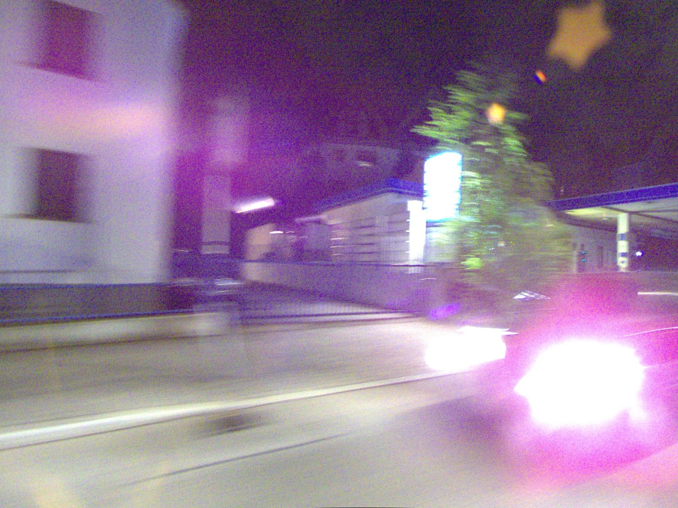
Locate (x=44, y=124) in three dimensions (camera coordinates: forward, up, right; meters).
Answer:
(9.21, 2.62, -6.15)

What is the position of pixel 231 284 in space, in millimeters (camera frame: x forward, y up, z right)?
(10537, -720, -2644)

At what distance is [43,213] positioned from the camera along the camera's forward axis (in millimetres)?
9168

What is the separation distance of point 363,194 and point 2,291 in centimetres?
1676

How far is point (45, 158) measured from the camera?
9.53 metres

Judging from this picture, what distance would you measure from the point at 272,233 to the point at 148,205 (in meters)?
14.5

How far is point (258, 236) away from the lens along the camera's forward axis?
2647cm

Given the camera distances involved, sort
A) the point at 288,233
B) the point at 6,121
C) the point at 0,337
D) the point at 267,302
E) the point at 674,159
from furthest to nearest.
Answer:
the point at 674,159 → the point at 288,233 → the point at 267,302 → the point at 6,121 → the point at 0,337

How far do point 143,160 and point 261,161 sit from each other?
22.1 m

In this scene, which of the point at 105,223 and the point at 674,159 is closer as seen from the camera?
the point at 105,223

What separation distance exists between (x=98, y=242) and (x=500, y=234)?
928cm

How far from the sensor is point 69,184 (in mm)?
9630

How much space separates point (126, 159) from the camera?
9866mm

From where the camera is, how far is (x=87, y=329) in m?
7.30

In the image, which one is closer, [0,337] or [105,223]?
[0,337]

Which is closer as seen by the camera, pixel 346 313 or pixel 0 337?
pixel 0 337

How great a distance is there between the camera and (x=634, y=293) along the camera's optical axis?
5016mm

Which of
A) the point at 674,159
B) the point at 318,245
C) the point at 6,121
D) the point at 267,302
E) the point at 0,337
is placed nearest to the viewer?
the point at 0,337

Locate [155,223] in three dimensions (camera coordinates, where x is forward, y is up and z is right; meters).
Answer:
(10.12, 0.69, -4.29)

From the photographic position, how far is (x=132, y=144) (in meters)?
9.97

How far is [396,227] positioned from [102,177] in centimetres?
813

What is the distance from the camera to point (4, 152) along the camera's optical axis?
29.3 ft

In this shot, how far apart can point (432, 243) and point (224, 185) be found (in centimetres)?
2418
